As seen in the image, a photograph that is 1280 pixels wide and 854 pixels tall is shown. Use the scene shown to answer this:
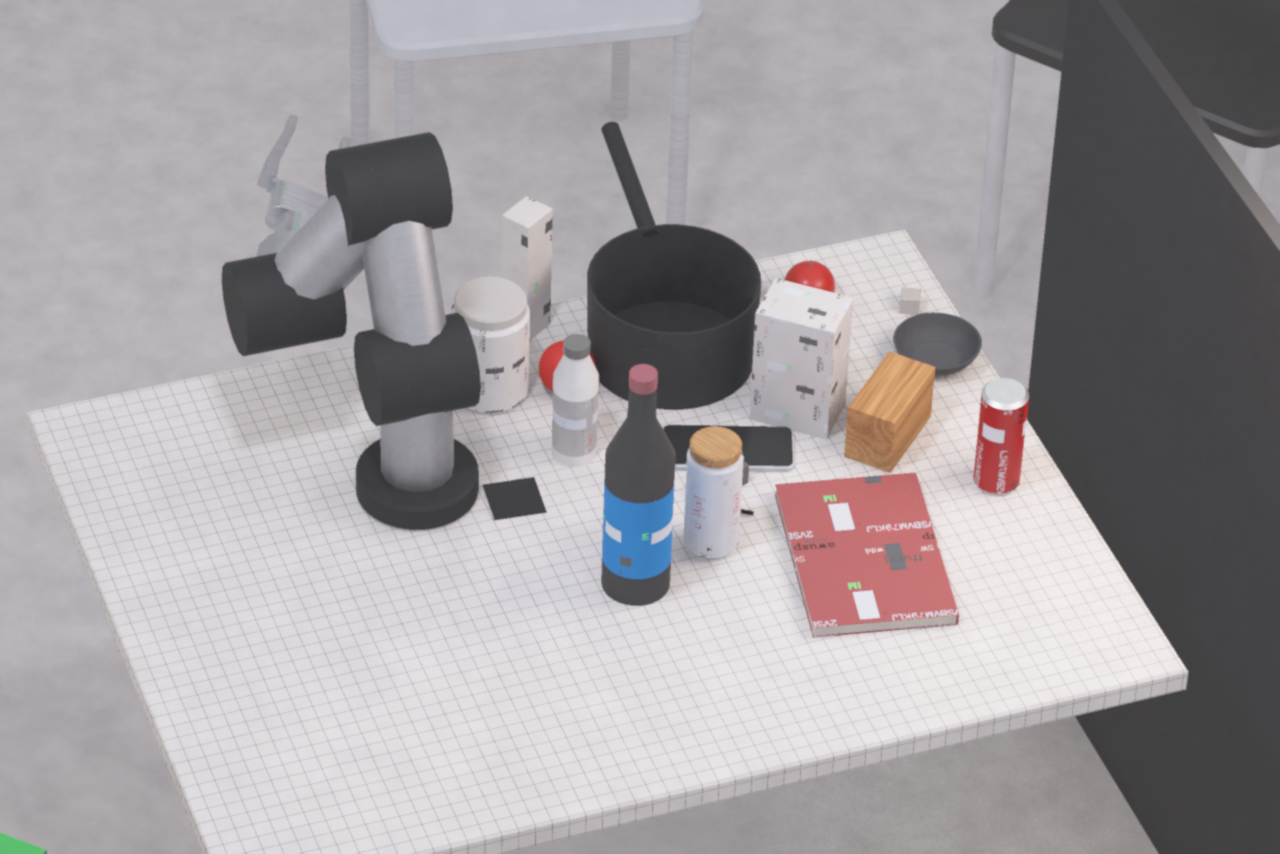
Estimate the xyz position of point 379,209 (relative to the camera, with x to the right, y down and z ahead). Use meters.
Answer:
(-0.281, -0.234, 5.361)

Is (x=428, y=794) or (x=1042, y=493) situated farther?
(x=1042, y=493)

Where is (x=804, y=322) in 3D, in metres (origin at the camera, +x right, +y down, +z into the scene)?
(0.184, -0.117, 5.563)

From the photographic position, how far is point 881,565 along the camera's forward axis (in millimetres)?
5475

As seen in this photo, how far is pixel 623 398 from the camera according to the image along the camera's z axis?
5.698m

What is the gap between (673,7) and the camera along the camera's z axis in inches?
261.55

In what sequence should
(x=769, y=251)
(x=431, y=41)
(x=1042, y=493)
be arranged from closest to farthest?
(x=1042, y=493) → (x=431, y=41) → (x=769, y=251)

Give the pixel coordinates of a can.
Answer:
[1000, 436]

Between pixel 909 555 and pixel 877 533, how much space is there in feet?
0.161

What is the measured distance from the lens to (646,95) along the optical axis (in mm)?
7257

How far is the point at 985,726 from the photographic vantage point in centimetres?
532.6

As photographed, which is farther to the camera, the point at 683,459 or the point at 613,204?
the point at 613,204

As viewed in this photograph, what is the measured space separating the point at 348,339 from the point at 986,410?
152.1 centimetres

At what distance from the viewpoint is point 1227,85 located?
6547 mm

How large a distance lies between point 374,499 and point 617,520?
30.7 cm

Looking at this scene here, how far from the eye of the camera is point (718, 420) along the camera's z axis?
567.6cm

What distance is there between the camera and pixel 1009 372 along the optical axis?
6.806m

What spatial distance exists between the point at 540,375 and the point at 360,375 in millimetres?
291

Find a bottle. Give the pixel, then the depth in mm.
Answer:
(638,500), 5336 mm
